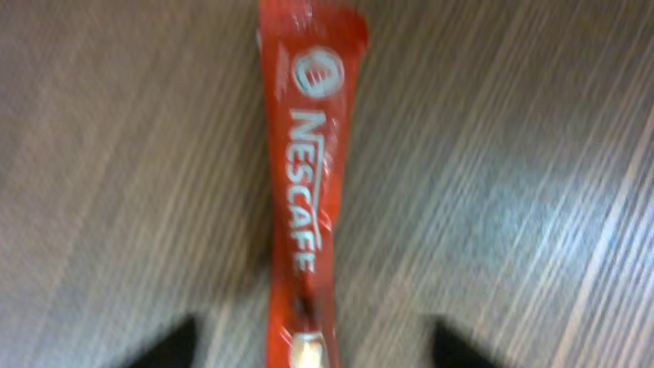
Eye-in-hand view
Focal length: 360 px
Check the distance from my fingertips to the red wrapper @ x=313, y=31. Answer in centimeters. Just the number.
8.2
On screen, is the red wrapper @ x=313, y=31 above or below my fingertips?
above
